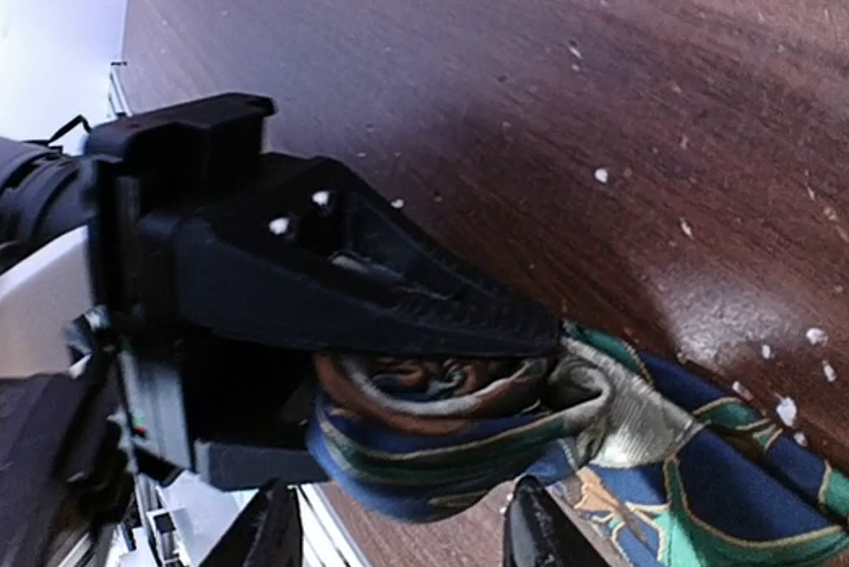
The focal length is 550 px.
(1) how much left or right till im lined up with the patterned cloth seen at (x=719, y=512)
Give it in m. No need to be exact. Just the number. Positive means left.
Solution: -0.06
